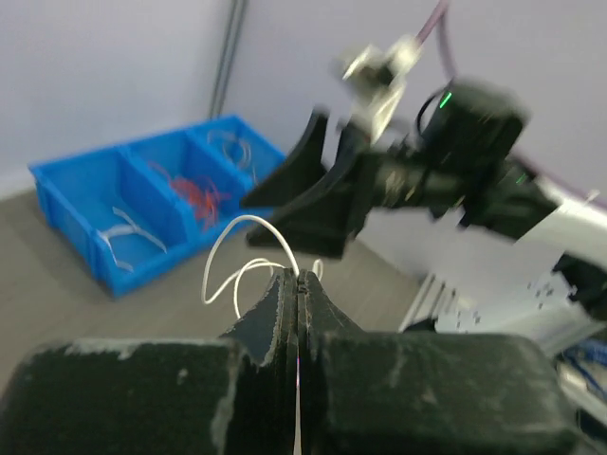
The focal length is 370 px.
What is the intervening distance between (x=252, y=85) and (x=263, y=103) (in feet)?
0.170

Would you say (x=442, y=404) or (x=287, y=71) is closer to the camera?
(x=442, y=404)

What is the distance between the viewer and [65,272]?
0.601 meters

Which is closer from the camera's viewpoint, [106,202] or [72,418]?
[72,418]

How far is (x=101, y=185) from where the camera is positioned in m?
0.701

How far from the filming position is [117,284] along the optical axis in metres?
0.562

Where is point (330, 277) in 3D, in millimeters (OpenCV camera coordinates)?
(56, 103, 805)

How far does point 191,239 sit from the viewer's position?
0.653 m

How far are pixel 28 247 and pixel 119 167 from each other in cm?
20.1

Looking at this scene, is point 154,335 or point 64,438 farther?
point 154,335

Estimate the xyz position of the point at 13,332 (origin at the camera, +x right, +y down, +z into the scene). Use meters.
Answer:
(-0.409, 0.144, 0.518)

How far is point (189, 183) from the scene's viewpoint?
821mm

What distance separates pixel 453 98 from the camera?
0.294 meters

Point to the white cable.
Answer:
(207,276)

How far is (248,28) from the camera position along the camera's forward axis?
2.891ft

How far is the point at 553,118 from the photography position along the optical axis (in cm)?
63.5

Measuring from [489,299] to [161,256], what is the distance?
73.0cm

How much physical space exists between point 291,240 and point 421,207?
130 millimetres
